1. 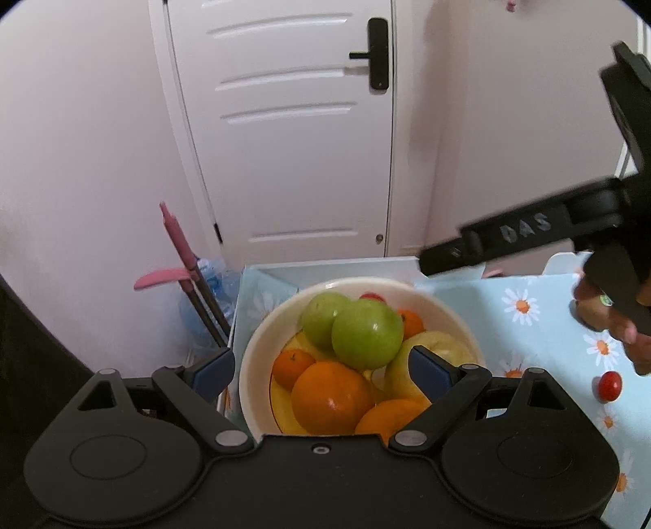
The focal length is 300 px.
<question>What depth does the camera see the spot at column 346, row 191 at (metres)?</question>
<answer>1.222</answer>
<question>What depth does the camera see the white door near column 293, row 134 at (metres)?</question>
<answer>1.040</answer>
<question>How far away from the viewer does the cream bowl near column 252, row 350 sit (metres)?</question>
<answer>0.251</answer>
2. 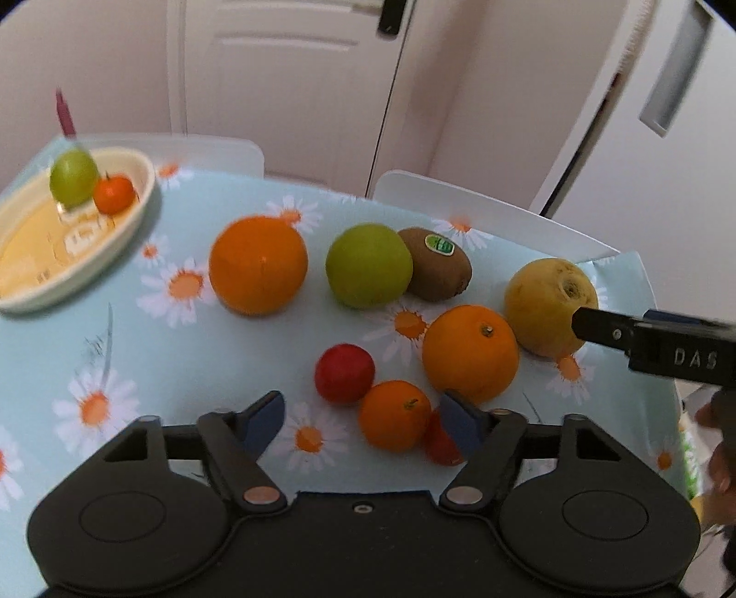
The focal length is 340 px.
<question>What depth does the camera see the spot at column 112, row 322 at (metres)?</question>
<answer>0.184</answer>
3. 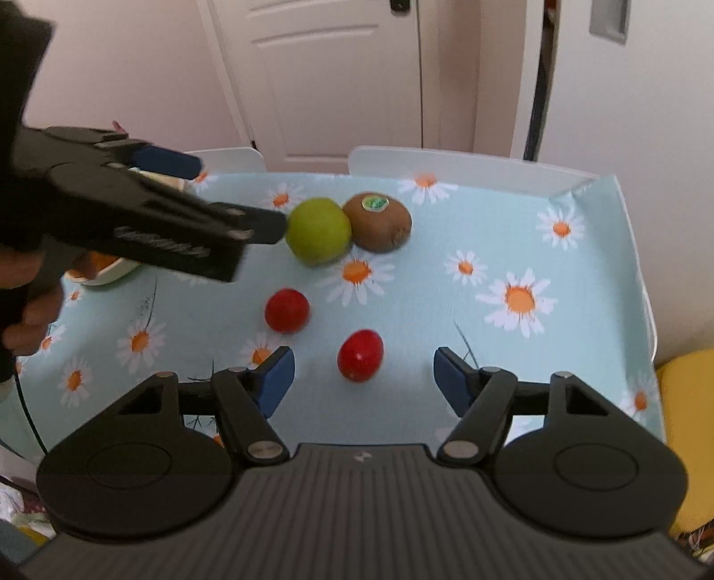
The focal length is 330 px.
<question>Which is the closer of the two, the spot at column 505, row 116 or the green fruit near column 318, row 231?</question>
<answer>green fruit near column 318, row 231</answer>
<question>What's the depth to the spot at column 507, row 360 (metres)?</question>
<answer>0.213</answer>
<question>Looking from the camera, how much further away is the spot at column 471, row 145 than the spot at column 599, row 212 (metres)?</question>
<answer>0.939</answer>
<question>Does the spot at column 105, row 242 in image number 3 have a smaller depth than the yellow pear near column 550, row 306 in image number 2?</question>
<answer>Yes.</answer>
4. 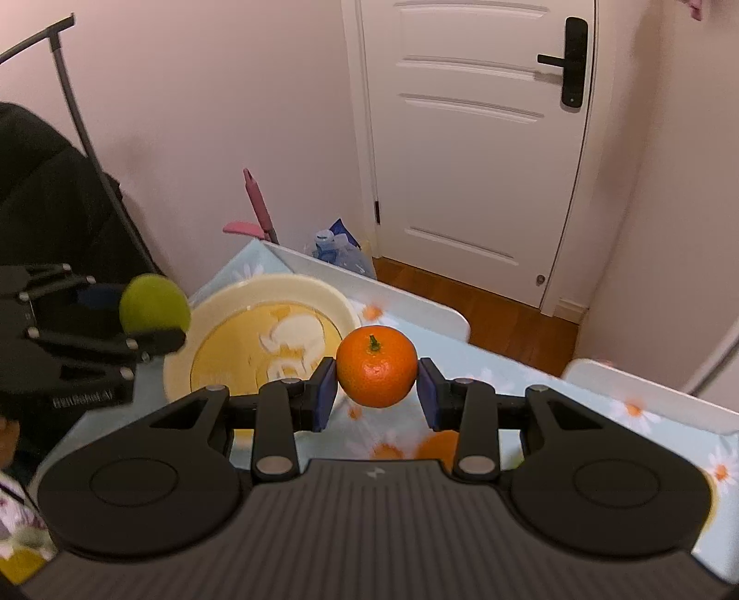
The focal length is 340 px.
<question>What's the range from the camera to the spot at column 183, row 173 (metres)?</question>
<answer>0.735</answer>
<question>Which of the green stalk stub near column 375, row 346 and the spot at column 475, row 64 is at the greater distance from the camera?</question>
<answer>spot at column 475, row 64</answer>
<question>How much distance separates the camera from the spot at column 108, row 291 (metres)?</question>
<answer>0.195</answer>
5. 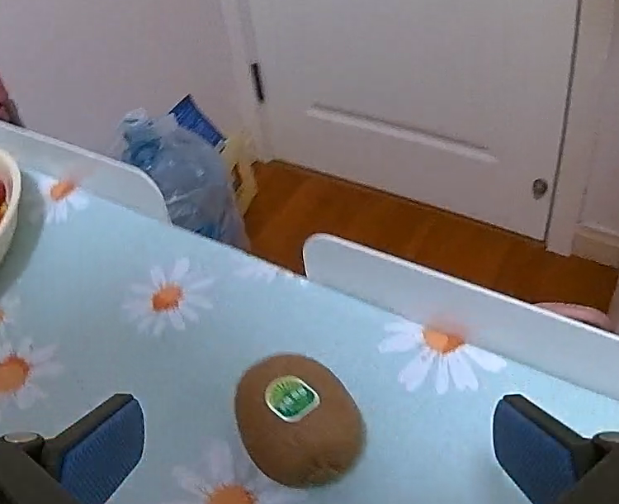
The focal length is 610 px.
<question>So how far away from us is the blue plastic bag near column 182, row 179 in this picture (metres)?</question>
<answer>1.068</answer>
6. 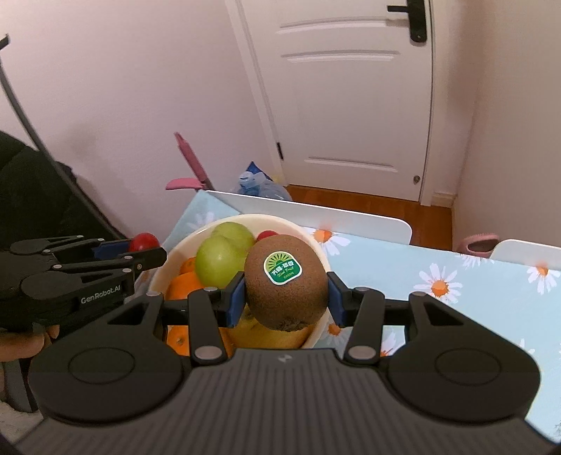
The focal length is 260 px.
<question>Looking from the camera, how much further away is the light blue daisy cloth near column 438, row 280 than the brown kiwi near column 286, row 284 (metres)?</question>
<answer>0.117</answer>
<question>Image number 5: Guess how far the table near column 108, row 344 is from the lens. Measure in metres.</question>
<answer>0.325</answer>
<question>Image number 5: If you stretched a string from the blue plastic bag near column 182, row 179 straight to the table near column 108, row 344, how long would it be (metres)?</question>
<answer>0.772</answer>
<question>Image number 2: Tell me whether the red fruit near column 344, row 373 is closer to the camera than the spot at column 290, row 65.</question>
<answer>Yes.</answer>
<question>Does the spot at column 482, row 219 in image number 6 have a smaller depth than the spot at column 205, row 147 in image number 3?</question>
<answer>Yes.</answer>
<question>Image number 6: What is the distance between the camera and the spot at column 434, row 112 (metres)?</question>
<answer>0.903</answer>
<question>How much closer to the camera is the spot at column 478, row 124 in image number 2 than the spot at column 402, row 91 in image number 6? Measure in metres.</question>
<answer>0.292</answer>
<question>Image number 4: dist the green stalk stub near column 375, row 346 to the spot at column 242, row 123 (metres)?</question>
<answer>0.922</answer>
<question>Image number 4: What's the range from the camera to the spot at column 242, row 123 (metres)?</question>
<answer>0.835</answer>
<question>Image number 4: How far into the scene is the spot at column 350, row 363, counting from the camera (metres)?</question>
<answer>0.130</answer>
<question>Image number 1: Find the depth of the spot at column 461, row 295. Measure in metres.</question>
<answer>0.323</answer>
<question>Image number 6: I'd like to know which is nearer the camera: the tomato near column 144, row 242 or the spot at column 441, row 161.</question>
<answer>tomato near column 144, row 242</answer>
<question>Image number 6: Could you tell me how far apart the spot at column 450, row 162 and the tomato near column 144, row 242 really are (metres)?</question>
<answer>1.260</answer>
